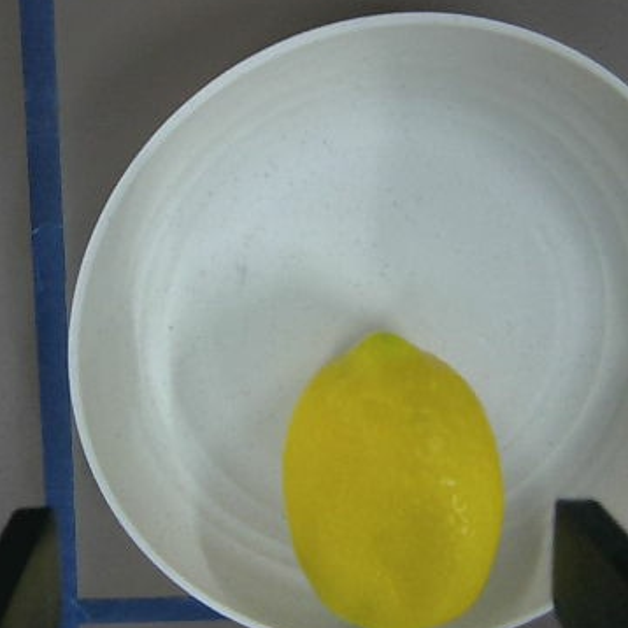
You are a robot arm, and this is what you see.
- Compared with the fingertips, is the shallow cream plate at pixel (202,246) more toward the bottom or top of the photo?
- top
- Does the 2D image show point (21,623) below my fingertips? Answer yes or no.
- yes
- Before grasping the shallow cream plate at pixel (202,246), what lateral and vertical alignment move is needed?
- left: 2.4 cm, up: 4.1 cm
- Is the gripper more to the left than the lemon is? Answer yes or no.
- yes
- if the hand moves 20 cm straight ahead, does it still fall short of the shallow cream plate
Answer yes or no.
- no
